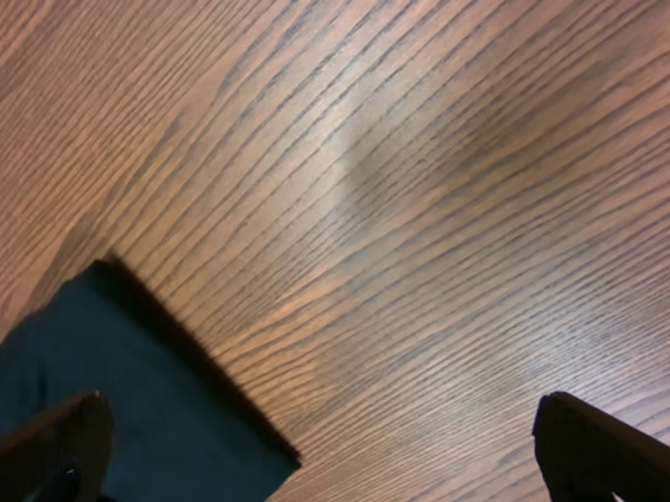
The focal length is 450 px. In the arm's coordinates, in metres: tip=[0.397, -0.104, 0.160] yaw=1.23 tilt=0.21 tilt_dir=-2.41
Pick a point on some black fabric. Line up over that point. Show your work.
Black fabric: pixel (197, 451)
Where the gripper would land: (379, 215)
Error right in the picture ~ -0.117 m
Error up in the picture ~ -0.169 m
Picture right, in the arm's axes = (cos(yaw), sin(yaw)) = (cos(1.23), sin(1.23)) = (0.334, 0.942)
Picture up, in the arm's axes = (-sin(yaw), cos(yaw)) = (-0.942, 0.334)
Move = error right * picture right + error up * picture up = -0.117 * (0.334, 0.942) + (-0.169) * (-0.942, 0.334) = (0.120, -0.167) m
Target = tip + move = (0.397, -0.104) + (0.120, -0.167) = (0.517, -0.271) m
Distance to move = sqrt(0.120**2 + (-0.167)**2) = 0.206 m
Lined up to begin with (within 0.02 m)? 0.206 >= 0.02, so no
